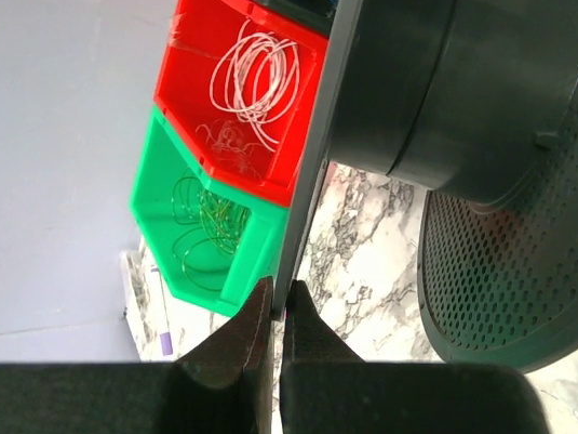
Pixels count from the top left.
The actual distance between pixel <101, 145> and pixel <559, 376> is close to five hundred fifty millimetres.
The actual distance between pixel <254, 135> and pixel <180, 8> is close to one hundred twenty-two millimetres.
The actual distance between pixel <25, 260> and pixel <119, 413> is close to six hundred ninety-one millimetres.
